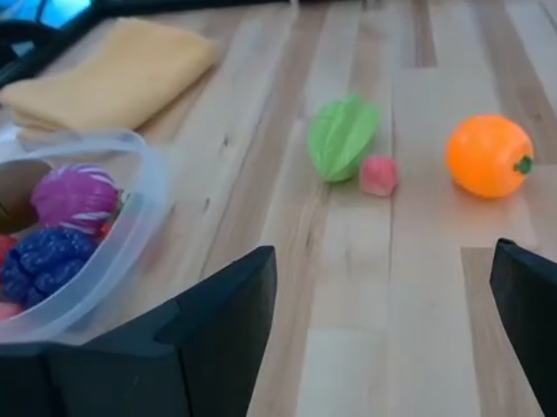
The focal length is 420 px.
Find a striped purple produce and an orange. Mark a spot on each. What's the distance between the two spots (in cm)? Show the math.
Striped purple produce: pixel (76, 192), depth ~ 27.0 cm
Orange: pixel (488, 144), depth ~ 26.5 cm
Gap across the image ~ 26.8 cm
Depth gap = 27.0 - 26.5 = 0.5 cm
Total distance = sqrt(gap across the image**2 + depth gap**2) = sqrt(26.8**2 + 0.5**2) = 26.8 cm
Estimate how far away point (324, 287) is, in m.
0.257
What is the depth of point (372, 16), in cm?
54.1
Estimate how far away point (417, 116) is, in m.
0.373
